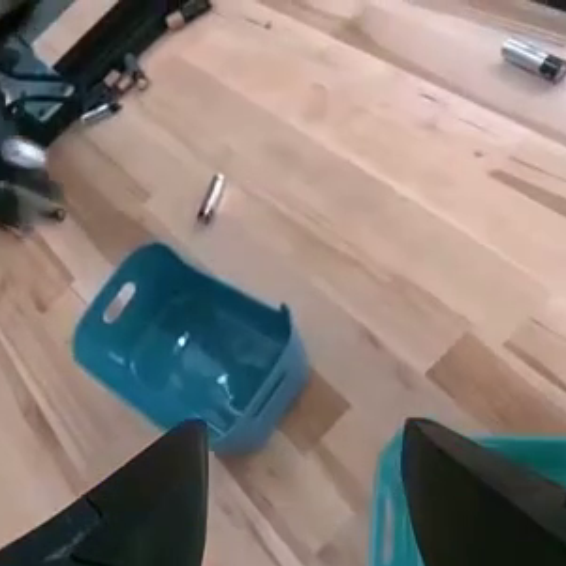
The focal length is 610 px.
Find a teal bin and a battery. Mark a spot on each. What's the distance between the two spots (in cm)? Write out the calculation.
Teal bin: at (183, 345), depth: about 45.6 cm
Battery: at (527, 55), depth: about 43.2 cm
Difference in the image plane: about 32.3 cm
Depth difference = 45.6 - 43.2 = 2.4 cm
Total distance = sqrt(difference in the image plane^2 + depth difference^2) = sqrt(32.3^2 + 2.4^2) = 32.4 cm
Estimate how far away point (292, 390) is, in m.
0.39
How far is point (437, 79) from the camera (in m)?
0.47
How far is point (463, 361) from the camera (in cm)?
36.9
